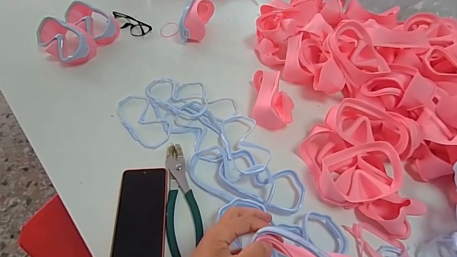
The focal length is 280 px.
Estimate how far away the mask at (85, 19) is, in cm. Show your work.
Endpoints: (69, 4), (116, 39)
Actual size ≈ 15.2 cm
Size in the image = √((116 − 69)² + (39 − 4)²) = 59 px
Depth = focal length × actual size / size in the image = 280 × 15.2 / 59 = 72.1 cm
